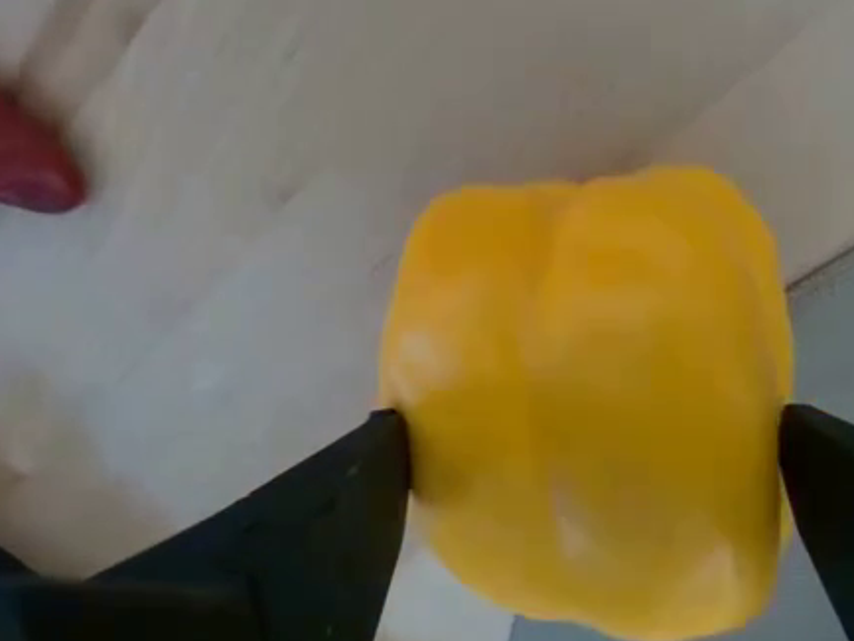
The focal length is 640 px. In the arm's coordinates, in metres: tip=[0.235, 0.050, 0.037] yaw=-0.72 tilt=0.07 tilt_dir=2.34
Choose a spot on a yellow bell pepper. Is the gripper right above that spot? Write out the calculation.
Yellow bell pepper: pixel (584, 387)
Going straight down, the gripper lands at: (582, 448)
Error right in the image ≈ 0.000 m
Error up in the image ≈ 0.017 m
Image right, in the arm's axes = (cos(yaw), sin(yaw)) = (cos(-0.72), sin(-0.72)) = (0.752, -0.659)
Image up, in the arm's axes = (-sin(yaw), cos(yaw)) = (0.659, 0.752)
Move = error right * image right + error up * image up = 0.000 * (0.752, -0.659) + 0.017 * (0.659, 0.752) = (0.011, 0.013) m
Target = tip + move = (0.235, 0.050) + (0.011, 0.013) = (0.246, 0.063) m
Length of the move = sqrt(0.011^2 + 0.013^2) = 0.017 m
Lined up (within 0.02 m)? 0.017 < 0.02, so yes
